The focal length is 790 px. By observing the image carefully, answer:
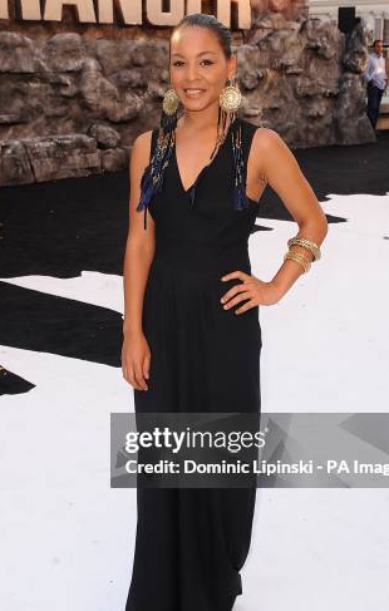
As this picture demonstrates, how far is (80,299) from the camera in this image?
4.52 m

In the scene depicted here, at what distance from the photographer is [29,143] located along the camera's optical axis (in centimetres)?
910

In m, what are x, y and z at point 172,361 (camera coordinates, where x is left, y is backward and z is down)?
(0.05, -1.67, 0.12)

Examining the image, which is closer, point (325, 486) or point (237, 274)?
point (237, 274)

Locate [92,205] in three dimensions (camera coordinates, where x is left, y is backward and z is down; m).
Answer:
(0.99, -7.62, -0.97)

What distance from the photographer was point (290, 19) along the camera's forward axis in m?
12.7

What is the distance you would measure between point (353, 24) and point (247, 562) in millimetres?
12610

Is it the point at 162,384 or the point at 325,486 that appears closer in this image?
the point at 162,384

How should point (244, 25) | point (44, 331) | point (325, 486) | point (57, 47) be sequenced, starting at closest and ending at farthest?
point (325, 486) → point (44, 331) → point (57, 47) → point (244, 25)

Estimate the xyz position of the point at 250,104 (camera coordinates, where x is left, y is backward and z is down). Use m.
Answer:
(-0.84, -11.97, -3.02)

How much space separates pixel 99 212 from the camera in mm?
7225

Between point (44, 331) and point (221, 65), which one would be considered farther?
point (44, 331)

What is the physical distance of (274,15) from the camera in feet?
40.4

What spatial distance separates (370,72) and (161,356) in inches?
498

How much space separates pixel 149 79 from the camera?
10574 mm

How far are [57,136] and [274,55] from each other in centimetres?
434

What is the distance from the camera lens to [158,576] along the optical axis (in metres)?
1.69

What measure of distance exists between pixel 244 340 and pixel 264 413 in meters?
1.37

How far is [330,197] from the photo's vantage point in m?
8.02

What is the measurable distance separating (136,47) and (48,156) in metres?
2.13

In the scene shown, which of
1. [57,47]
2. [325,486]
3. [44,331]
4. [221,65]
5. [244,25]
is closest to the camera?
[221,65]

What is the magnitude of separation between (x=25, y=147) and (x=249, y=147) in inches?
310

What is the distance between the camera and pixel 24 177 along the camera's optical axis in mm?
8970
